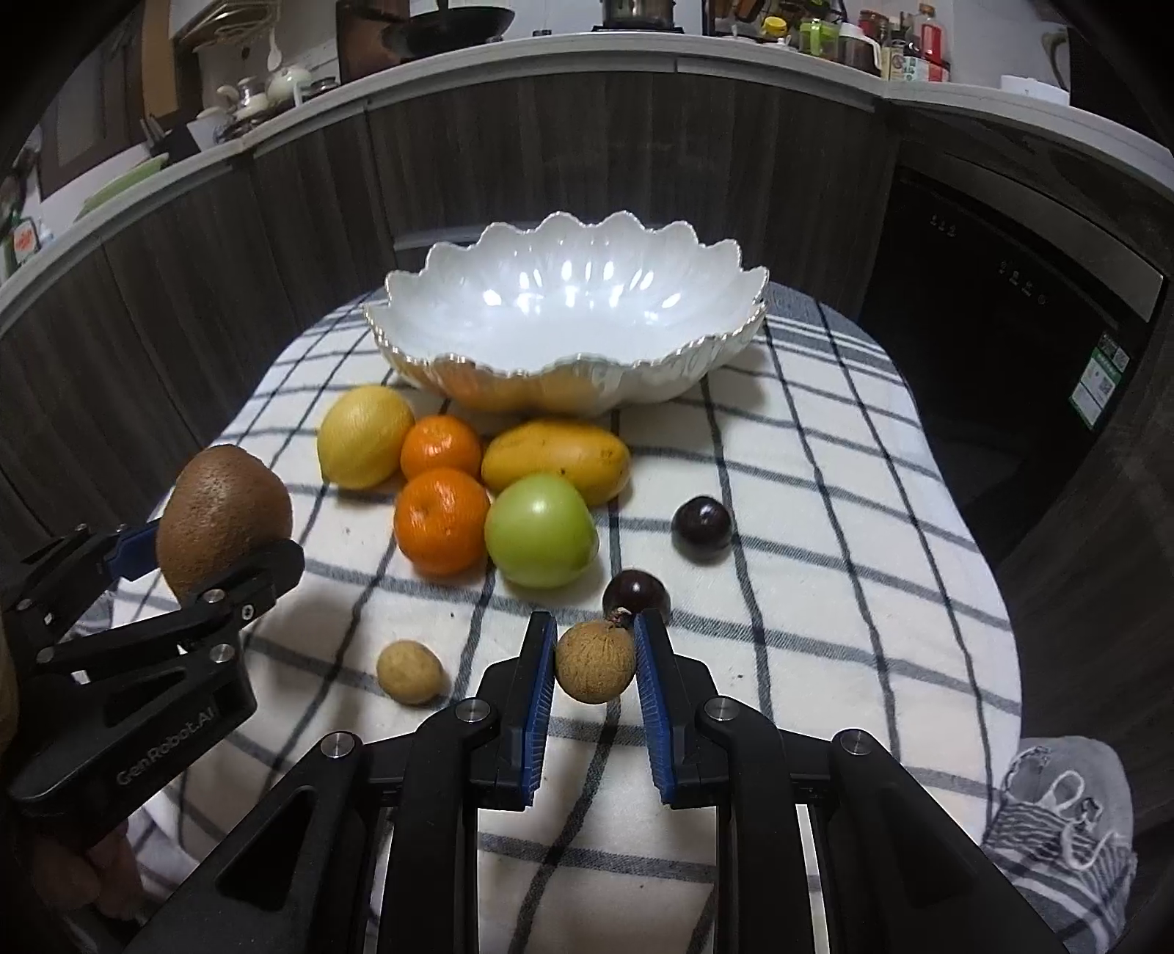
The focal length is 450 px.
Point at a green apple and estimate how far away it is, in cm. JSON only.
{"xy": [540, 528], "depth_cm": 17.5}
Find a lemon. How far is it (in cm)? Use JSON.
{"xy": [368, 422], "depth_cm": 21.8}
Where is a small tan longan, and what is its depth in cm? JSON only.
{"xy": [409, 674], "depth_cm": 15.4}
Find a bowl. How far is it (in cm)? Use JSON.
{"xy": [564, 316], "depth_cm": 36.2}
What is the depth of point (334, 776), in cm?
5.2
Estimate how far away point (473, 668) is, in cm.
17.6
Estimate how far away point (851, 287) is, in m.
0.720
